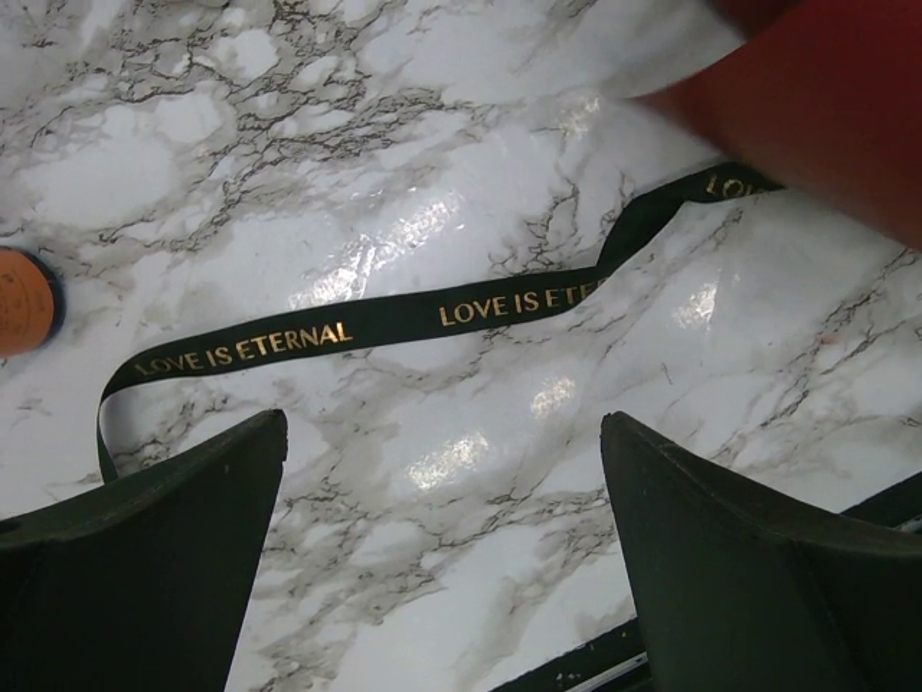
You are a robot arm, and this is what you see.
- How far ahead of your fingertips is the small orange bottle, counting only the way the gripper faces? I need it in centimeters. Number only.
= 11.5
- How far are the fingers' ends from the black ribbon? I need it in centimeters. Number only.
= 15.0
- You're trying to reach the small orange bottle. Move left or right?
= left
